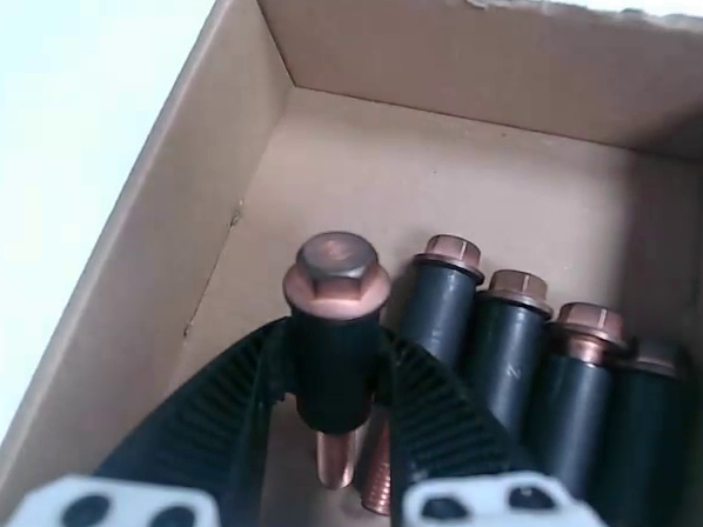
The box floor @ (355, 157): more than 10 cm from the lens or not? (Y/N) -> Y
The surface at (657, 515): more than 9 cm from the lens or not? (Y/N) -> Y
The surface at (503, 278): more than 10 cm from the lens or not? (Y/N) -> Y
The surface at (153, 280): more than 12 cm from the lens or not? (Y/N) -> Y
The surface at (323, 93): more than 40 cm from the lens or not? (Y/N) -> N
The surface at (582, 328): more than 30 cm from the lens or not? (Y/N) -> N
